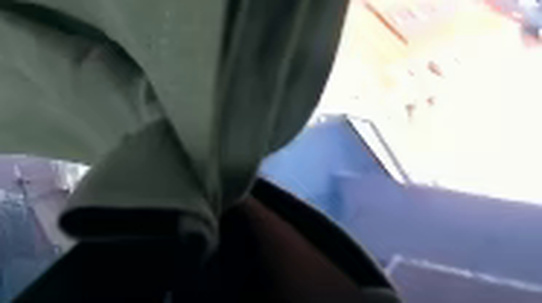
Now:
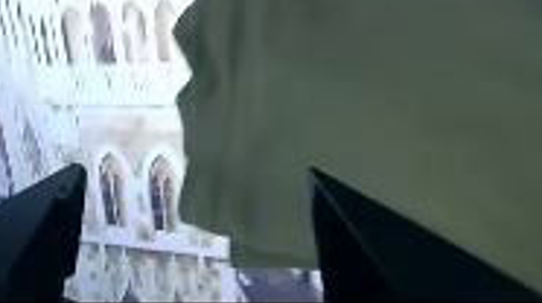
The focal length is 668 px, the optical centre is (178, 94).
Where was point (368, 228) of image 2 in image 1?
on the gripper
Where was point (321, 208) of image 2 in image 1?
on the gripper
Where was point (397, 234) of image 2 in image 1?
on the gripper
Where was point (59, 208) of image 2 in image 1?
on the gripper
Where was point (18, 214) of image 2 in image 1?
on the gripper
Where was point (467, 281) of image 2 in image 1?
on the gripper
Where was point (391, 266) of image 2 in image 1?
on the gripper
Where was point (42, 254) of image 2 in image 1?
on the gripper
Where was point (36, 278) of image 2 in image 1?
on the gripper
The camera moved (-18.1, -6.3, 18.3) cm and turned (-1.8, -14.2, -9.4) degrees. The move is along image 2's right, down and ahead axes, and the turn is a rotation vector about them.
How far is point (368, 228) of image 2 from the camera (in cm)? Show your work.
Same point in image 1: it moves with the camera, so can't triangulate
Depth by eye ≈ 15.8 cm
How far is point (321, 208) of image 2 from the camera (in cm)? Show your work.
Same point in image 1: it moves with the camera, so can't triangulate
Depth by eye ≈ 18.9 cm
